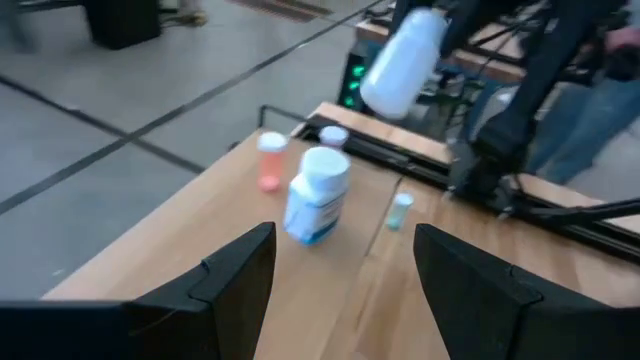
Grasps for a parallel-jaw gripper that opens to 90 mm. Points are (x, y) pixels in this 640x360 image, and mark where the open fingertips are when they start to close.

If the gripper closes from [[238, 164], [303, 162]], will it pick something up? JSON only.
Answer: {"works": true}

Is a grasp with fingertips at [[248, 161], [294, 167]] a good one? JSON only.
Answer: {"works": true}

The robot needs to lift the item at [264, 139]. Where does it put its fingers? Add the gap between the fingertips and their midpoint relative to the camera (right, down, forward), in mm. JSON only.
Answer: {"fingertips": [[254, 171], [287, 155]], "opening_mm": 45, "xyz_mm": [-53, -21, 342]}

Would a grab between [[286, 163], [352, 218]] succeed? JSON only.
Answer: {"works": true}

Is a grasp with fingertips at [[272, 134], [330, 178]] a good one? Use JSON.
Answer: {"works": false, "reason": "finger_hits_object"}

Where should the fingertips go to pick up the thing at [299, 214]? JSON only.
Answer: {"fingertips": [[275, 194], [357, 185]]}

